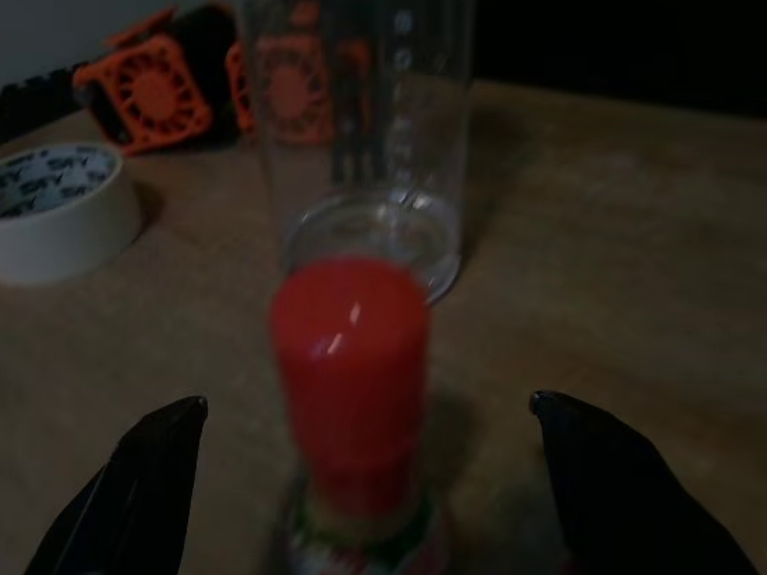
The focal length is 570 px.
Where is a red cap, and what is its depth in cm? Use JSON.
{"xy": [350, 321], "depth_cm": 7.9}
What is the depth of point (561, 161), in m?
0.29
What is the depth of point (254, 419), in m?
0.18
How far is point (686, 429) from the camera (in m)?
0.16
